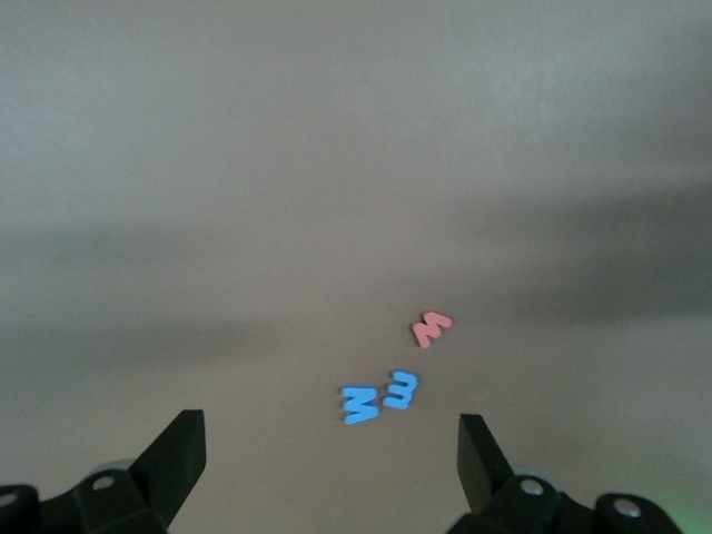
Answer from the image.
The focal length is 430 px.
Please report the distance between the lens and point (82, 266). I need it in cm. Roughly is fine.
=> 36cm.
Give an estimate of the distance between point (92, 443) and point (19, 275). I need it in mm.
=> 168mm.
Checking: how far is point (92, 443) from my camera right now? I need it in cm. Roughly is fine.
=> 40cm.
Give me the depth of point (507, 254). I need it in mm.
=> 390mm.
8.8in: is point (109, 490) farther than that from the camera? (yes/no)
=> No.
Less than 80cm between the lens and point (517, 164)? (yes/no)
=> Yes.
